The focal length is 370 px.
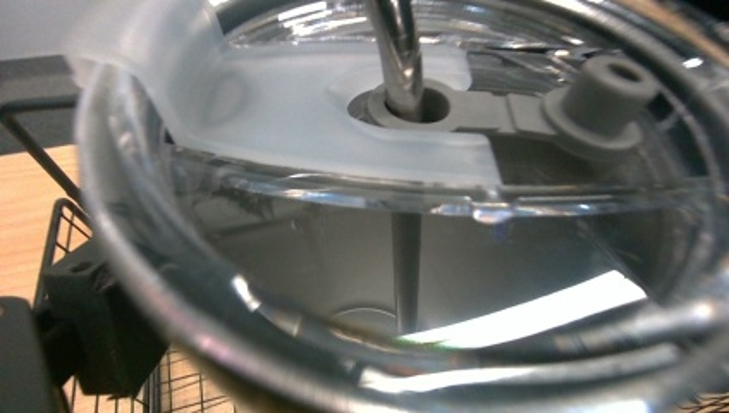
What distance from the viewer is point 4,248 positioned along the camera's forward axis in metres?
0.214

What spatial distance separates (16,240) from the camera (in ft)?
0.715

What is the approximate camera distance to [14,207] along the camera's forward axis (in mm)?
232

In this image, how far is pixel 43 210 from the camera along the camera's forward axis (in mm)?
232

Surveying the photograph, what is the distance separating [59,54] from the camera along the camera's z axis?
134.8 cm

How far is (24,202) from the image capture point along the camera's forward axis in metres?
0.235

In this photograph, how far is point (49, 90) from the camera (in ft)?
4.312

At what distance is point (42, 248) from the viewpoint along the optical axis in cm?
21.5

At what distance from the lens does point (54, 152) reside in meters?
0.264
